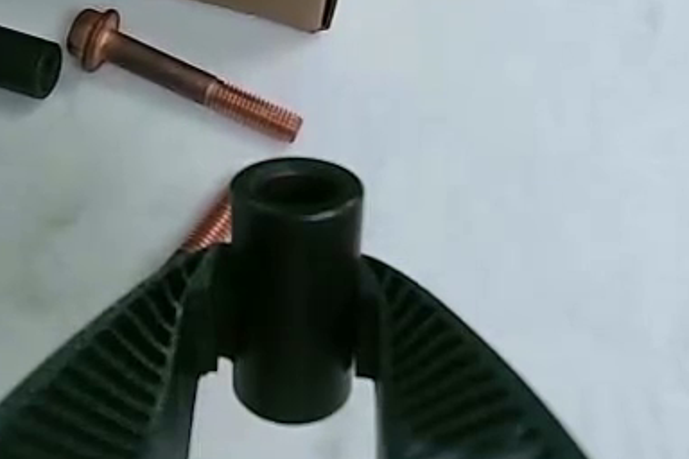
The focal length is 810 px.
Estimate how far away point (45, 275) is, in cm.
23.1
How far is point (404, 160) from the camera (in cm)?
25.2
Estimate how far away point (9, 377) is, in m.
0.220
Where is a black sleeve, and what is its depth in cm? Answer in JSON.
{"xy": [298, 262], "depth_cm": 12.1}
